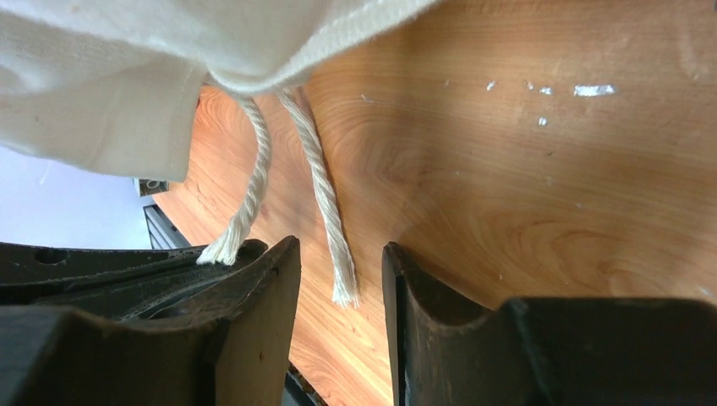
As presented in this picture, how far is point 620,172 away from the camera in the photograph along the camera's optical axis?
3.33 inches

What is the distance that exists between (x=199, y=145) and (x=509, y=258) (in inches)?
10.81

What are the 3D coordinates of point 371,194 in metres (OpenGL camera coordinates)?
(0.007, 0.003, -0.154)

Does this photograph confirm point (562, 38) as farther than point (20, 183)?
No

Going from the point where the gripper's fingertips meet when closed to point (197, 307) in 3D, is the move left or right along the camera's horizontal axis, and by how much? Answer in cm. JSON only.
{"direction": "left", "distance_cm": 2.9}

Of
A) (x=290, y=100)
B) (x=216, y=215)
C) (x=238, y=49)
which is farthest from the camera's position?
(x=216, y=215)

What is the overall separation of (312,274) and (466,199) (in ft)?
0.389

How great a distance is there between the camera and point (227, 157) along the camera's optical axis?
26.6 cm

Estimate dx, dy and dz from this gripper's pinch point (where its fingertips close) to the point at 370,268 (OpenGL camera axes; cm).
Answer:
(1.3, -1.3, -1.7)

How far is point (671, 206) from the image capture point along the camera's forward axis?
0.258ft

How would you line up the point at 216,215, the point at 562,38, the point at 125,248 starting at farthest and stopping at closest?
the point at 125,248
the point at 216,215
the point at 562,38

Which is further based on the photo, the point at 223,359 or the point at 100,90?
the point at 100,90

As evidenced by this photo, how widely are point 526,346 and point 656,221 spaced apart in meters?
0.074

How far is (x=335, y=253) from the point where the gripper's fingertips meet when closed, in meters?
0.028

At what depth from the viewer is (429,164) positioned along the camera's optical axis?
12.7cm

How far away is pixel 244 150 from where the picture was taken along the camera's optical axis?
0.241m

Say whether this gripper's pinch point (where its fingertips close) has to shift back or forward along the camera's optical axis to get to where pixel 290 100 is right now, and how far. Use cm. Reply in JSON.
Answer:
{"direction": "forward", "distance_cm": 2.1}

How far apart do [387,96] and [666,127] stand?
8.2cm

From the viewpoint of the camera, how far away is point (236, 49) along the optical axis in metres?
0.060

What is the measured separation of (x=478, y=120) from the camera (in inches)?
4.29

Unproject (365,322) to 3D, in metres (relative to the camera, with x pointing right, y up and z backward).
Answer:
(0.005, -0.061, -0.180)

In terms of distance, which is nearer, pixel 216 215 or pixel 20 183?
pixel 216 215

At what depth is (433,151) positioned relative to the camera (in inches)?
4.89

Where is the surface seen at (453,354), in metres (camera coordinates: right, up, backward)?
(0.013, -0.021, -0.049)

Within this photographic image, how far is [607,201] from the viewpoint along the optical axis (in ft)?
0.288

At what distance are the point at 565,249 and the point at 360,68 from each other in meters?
0.095
